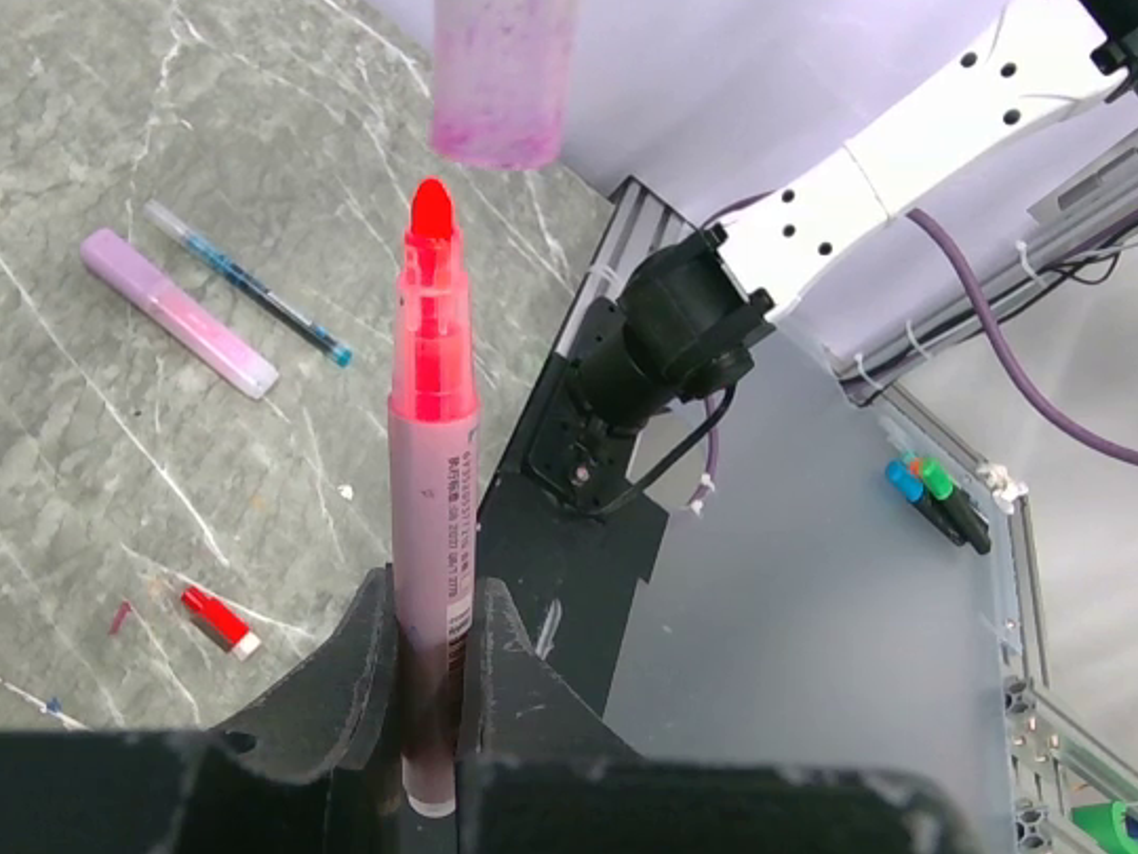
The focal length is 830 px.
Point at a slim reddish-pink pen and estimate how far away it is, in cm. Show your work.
Location: (435, 405)
Edge pixels: (393, 497), (475, 497)
Size in the image = 475 - 393 = 82 px
True size ≈ 1.0 cm
Distance from the camera = focal length * true size / size in the image = 830 * 1.0 / 82 = 10.1 cm
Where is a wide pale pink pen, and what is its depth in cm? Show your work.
Location: (108, 254)
Edge pixels: (87, 238), (270, 387)
Size in the image = sqrt((270 - 87)^2 + (387 - 238)^2) = 236 px
True size ≈ 11.8 cm
Distance from the camera = focal length * true size / size in the image = 830 * 11.8 / 236 = 41.5 cm
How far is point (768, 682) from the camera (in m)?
0.56
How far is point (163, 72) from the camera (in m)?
0.52
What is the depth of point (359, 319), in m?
0.52
